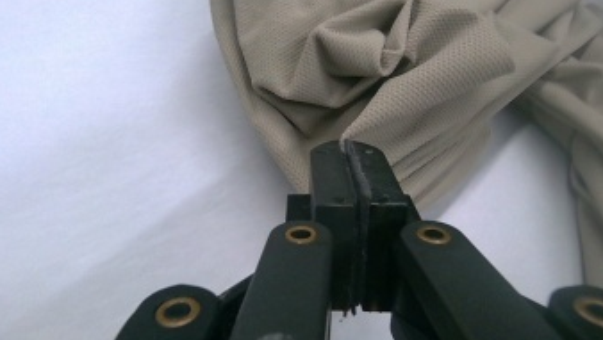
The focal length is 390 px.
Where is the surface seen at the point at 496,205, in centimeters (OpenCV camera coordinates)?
(8.4, 1.5, 16.6)

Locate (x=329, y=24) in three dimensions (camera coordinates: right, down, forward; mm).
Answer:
(9, -45, 120)

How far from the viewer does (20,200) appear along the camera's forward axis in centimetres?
12.5

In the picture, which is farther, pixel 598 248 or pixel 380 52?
pixel 598 248

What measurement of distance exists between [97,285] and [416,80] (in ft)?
0.375

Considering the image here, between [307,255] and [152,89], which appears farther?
[152,89]

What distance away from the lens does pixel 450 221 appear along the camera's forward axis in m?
0.157

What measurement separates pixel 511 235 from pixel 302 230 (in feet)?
0.393

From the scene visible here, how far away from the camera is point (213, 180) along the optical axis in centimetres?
14.4

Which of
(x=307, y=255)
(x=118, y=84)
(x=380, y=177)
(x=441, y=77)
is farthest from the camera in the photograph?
(x=118, y=84)

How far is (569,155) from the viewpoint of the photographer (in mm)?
192

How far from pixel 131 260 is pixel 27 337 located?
3.2 centimetres

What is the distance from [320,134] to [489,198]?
8.4cm

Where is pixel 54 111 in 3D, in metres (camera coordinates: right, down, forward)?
(-0.093, -0.022, 0.146)

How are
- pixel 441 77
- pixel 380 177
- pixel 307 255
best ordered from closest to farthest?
pixel 307 255, pixel 380 177, pixel 441 77

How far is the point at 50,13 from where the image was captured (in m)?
0.172

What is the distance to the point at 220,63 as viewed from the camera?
0.580 feet

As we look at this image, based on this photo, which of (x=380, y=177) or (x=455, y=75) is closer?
(x=380, y=177)

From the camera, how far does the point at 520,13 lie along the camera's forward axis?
17.9cm

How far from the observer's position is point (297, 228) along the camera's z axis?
0.254 ft

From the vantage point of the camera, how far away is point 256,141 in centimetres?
15.8

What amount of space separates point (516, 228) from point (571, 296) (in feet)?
0.365

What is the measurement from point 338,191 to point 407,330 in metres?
0.032
